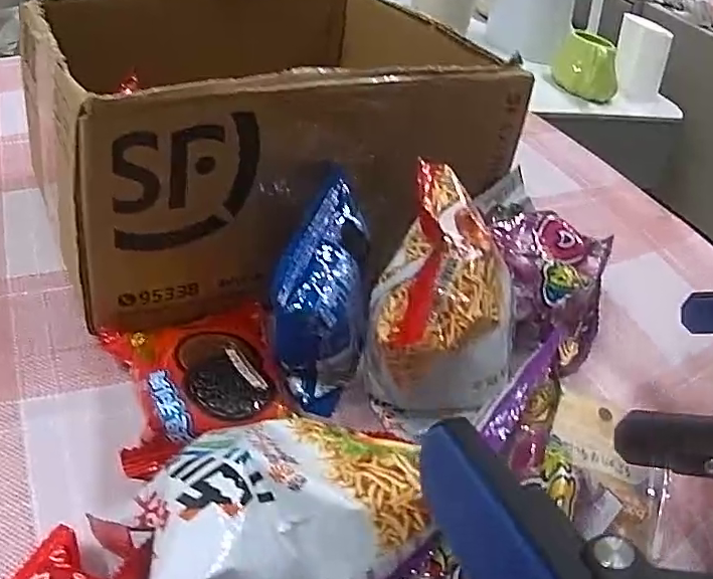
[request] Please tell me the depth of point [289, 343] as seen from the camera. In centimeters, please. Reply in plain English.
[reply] In this image, the depth of point [289, 343] is roughly 27.5 cm.
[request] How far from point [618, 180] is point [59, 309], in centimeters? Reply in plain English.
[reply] Point [618, 180] lies at a distance from point [59, 309] of about 50.3 cm.
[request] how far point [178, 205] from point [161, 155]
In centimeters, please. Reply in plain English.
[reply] Taking depth into account, point [178, 205] and point [161, 155] are 2.8 cm apart.
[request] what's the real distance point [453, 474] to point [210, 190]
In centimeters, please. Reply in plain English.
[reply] Straight-line distance, point [453, 474] to point [210, 190]: 19.4 cm.
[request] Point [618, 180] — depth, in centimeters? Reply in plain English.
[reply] Looking through the camera, point [618, 180] is about 56.1 cm away.
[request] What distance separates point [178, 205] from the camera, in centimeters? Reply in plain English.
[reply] The z-distance from the camera to point [178, 205] is 26.5 cm.
